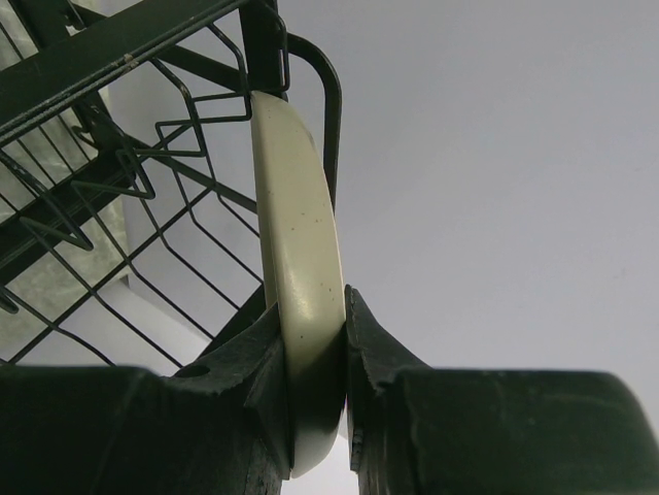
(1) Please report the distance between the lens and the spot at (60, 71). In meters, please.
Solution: The camera is separated from the spot at (60, 71) by 0.094 meters.
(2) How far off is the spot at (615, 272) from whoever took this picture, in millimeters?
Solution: The distance from the camera to the spot at (615, 272) is 239 millimeters.
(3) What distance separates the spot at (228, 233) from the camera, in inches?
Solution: Measured from the camera, the spot at (228, 233) is 15.1 inches away.
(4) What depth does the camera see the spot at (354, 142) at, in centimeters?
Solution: The range from the camera to the spot at (354, 142) is 27.6 centimeters.
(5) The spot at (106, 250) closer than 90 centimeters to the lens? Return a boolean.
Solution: true
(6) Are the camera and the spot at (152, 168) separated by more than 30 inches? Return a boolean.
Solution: false
